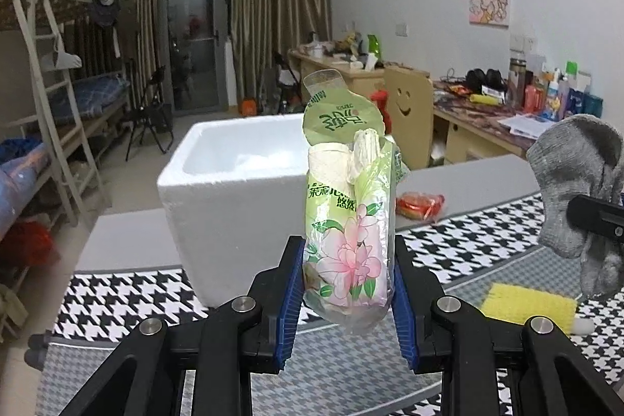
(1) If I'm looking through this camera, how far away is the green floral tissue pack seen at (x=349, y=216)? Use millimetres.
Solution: About 110 mm
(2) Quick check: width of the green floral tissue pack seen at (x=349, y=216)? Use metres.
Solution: About 0.033 m
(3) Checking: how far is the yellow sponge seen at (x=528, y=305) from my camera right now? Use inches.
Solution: About 10.8 in
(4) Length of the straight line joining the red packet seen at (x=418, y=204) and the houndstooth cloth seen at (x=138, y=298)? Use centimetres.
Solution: About 40.9 cm
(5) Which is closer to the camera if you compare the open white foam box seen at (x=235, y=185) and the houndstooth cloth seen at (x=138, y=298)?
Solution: The open white foam box
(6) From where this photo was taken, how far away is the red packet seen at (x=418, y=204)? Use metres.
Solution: About 0.465 m
